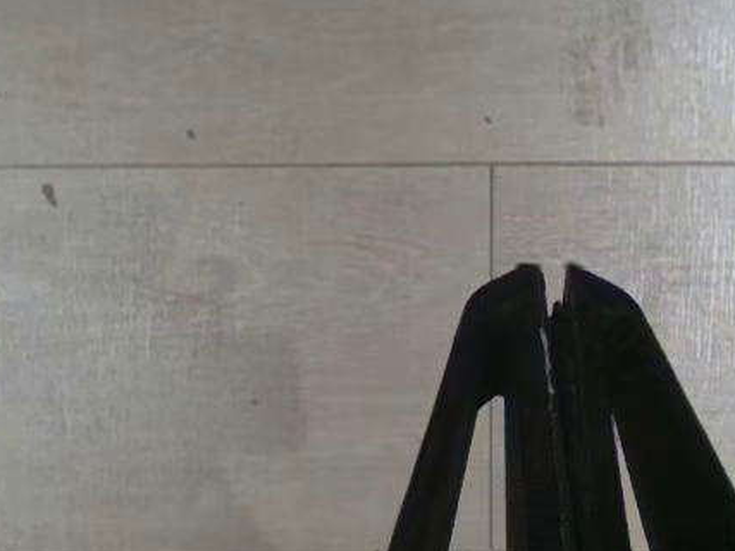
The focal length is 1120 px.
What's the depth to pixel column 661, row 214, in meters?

The depth of pixel column 661, row 214 is 0.542 m.

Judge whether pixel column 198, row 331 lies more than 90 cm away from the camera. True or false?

False

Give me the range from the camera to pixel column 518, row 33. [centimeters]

The range from the camera to pixel column 518, row 33 is 55.0 cm.

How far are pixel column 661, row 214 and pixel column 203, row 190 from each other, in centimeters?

The direct distance between pixel column 661, row 214 and pixel column 203, row 190 works out to 22.6 cm.

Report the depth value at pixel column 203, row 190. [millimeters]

In this image, the depth of pixel column 203, row 190 is roughly 566 mm.

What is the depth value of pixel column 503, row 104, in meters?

Pixel column 503, row 104 is at a depth of 0.551 m.

